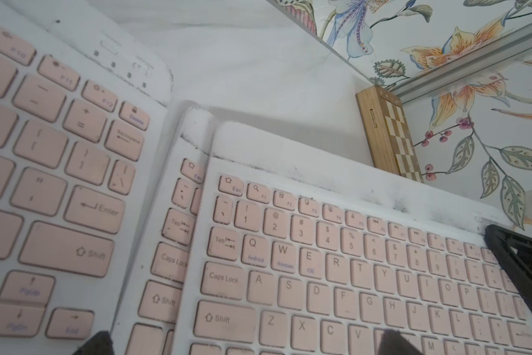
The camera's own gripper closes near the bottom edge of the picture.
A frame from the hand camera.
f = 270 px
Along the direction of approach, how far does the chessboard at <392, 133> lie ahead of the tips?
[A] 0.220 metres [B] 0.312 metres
B
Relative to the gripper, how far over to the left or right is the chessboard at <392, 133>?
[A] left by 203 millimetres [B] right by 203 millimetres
B
